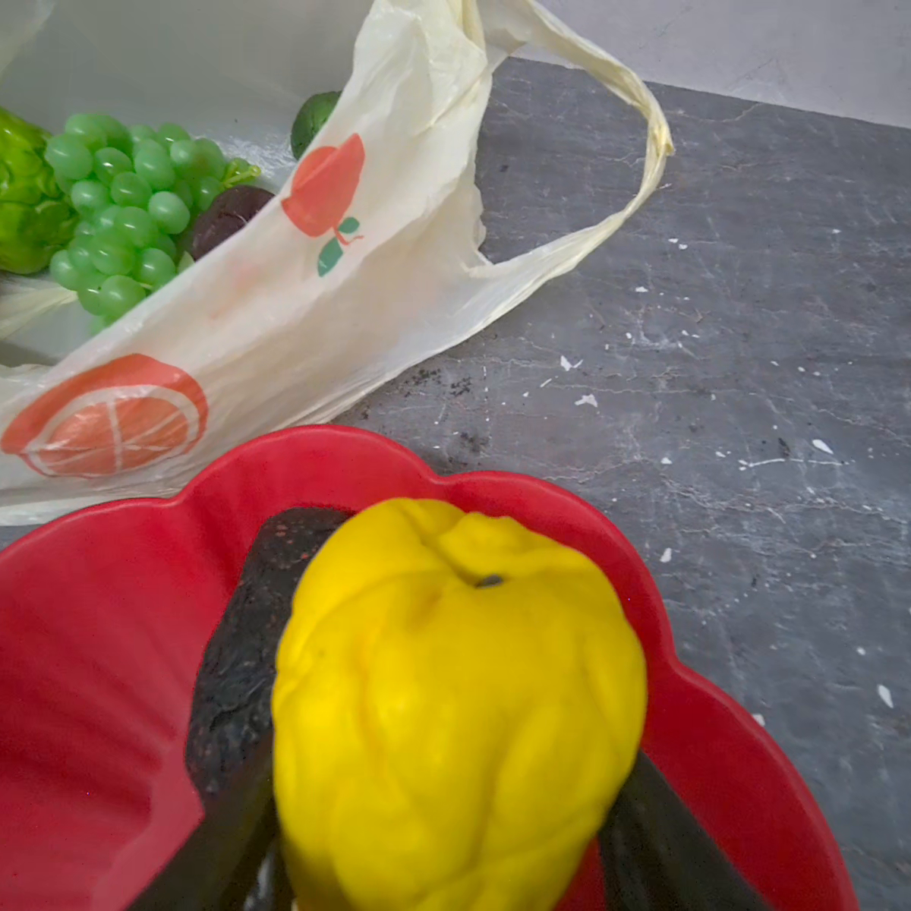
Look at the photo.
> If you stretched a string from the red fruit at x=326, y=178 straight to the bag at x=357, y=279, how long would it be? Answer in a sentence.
I'd say 0.033 meters.
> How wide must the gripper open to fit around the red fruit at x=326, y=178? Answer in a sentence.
I'd say 0.021 meters.
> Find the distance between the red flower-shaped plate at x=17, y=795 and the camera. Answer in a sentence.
The depth is 0.149 meters.
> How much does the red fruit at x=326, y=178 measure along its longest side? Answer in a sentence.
I'd guess 0.034 meters.
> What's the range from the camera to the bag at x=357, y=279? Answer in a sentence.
I'd say 0.195 meters.
